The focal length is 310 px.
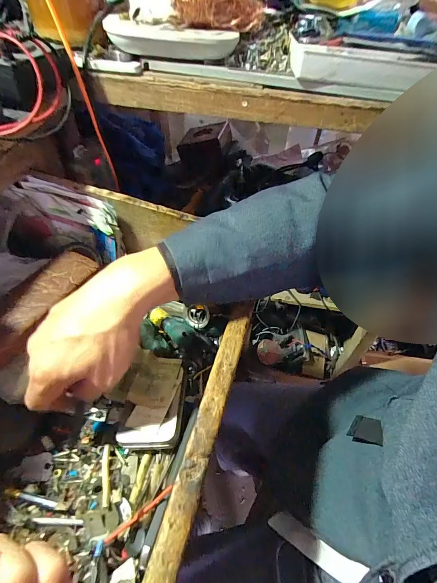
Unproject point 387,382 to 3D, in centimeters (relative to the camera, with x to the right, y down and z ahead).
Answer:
(23.4, 12.8, 41.7)

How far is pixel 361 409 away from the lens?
0.402m

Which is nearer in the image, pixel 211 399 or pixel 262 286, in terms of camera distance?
pixel 211 399

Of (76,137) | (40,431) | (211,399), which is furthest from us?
(76,137)

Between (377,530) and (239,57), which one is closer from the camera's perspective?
(377,530)

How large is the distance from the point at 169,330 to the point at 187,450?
0.166m

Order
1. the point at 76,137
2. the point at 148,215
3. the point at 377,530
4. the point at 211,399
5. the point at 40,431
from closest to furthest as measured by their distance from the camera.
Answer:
the point at 211,399
the point at 377,530
the point at 40,431
the point at 148,215
the point at 76,137

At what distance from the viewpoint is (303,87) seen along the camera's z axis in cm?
39.6

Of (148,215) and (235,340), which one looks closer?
(235,340)

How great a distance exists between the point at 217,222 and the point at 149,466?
0.244 m

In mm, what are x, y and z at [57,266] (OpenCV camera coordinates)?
(-176, -25, 350)

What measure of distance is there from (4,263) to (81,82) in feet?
0.801

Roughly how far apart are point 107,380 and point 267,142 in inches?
30.31

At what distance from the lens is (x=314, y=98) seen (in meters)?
0.393

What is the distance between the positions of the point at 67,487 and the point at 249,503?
0.237 meters

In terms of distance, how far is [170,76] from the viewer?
0.416 m

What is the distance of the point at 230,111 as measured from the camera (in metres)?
0.414

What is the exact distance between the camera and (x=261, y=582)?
332 mm

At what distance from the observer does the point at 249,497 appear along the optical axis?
40.5 centimetres

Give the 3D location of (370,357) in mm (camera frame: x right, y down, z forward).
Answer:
(395, 175, 789)

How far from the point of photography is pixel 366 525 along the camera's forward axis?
289 millimetres

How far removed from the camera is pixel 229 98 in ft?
1.326

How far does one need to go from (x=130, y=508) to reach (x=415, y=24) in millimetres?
680
